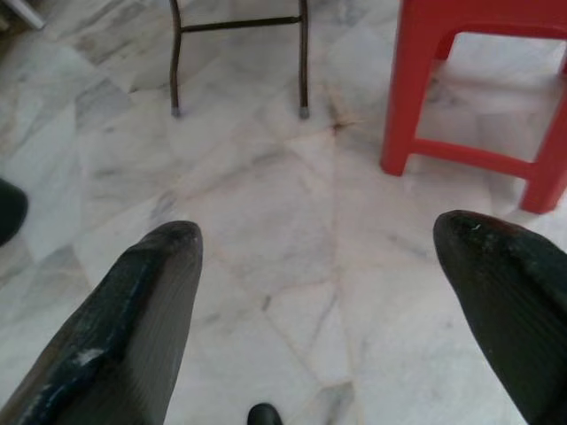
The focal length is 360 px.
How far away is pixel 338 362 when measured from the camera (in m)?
0.688

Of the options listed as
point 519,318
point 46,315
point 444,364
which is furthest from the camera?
point 46,315

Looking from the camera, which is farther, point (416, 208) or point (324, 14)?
point (324, 14)

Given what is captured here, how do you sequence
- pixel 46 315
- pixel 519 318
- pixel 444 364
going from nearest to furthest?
pixel 519 318, pixel 444 364, pixel 46 315

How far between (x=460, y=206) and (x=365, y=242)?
0.714 ft

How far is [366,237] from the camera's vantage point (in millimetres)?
785

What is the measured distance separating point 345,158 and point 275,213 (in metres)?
0.215

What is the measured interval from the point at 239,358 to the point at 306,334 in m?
0.149

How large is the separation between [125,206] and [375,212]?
678 millimetres

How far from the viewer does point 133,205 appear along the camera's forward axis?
99.6 centimetres

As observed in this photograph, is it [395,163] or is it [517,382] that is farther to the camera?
[395,163]

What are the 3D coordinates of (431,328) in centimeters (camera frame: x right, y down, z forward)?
(27.6, 22.2, 66.4)

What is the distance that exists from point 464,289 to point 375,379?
656 millimetres

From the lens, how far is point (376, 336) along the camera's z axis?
0.688 m

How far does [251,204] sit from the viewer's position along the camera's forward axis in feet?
2.934

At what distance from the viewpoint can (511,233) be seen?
73 mm

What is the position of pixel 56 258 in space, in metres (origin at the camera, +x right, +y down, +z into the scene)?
(-0.636, 0.139, 1.000)

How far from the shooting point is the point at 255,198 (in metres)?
0.897

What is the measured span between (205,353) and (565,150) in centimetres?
75.1

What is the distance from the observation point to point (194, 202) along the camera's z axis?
0.942m

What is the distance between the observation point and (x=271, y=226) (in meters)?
0.855

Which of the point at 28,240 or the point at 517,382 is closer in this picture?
the point at 517,382

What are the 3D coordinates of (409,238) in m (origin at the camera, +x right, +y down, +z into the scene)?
(0.268, 0.062, 0.760)
